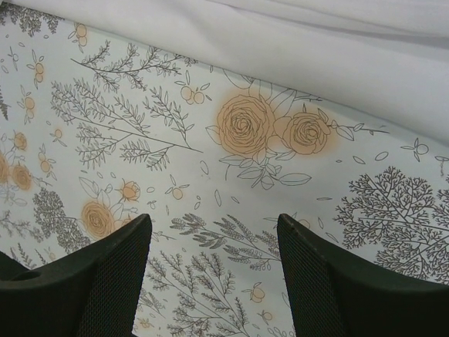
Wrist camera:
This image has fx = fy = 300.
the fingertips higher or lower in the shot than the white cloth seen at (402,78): Lower
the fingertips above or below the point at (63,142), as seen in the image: Below
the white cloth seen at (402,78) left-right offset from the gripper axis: Right 10.1 centimeters
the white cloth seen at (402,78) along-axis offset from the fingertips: 6.5 centimeters
